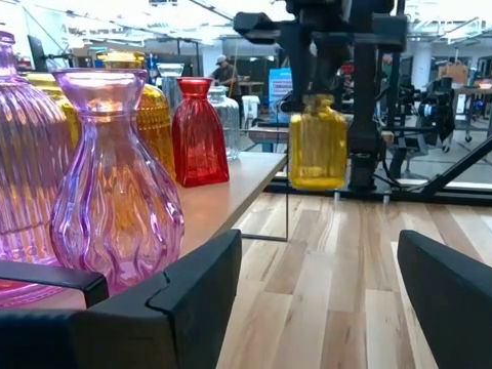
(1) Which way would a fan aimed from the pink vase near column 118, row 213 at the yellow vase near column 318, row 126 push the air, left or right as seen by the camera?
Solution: Right.
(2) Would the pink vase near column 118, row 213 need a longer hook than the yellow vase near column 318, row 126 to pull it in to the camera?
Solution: No.
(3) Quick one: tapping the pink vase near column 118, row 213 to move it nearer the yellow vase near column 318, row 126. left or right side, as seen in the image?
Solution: Left.
